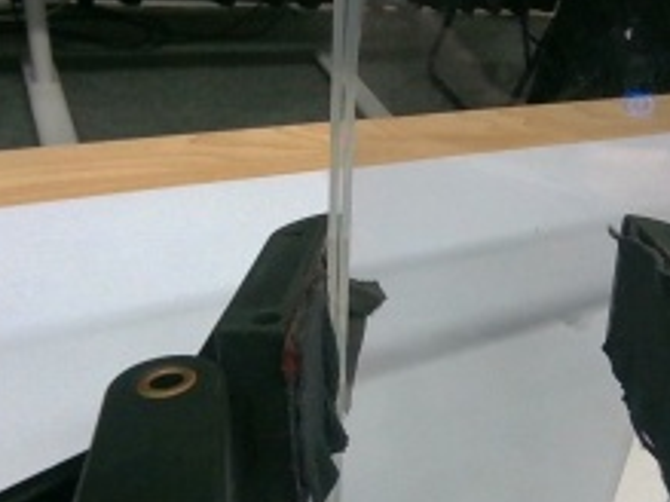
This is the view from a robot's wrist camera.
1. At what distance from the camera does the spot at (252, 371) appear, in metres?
0.074
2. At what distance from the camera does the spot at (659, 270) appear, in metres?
0.080
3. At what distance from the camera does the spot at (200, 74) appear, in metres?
1.835
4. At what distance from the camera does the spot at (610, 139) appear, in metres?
0.098
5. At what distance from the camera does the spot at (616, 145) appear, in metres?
0.098
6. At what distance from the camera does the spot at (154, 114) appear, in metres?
1.635
